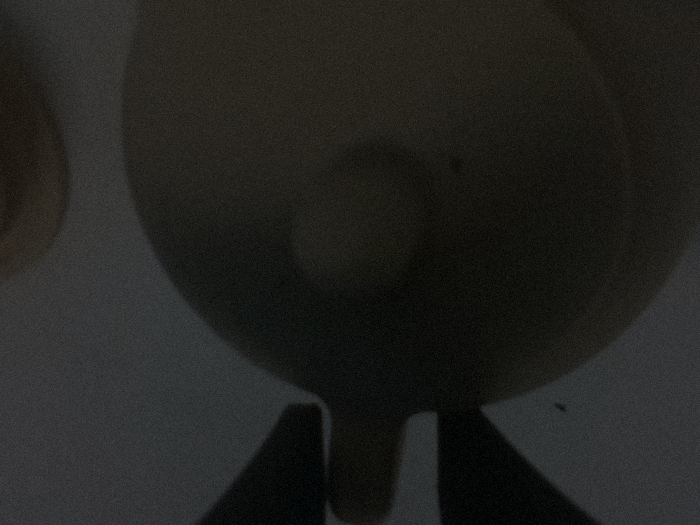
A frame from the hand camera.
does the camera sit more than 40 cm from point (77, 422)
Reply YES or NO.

NO

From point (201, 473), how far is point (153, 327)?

5.2 cm

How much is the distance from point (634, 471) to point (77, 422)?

16.2 cm

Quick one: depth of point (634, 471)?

17.6 cm

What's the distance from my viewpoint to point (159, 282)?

17.6 cm

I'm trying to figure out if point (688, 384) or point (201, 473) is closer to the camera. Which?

point (688, 384)

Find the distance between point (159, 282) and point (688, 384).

13.7 cm

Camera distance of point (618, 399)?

16.8 cm

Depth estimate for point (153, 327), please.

18.3 cm

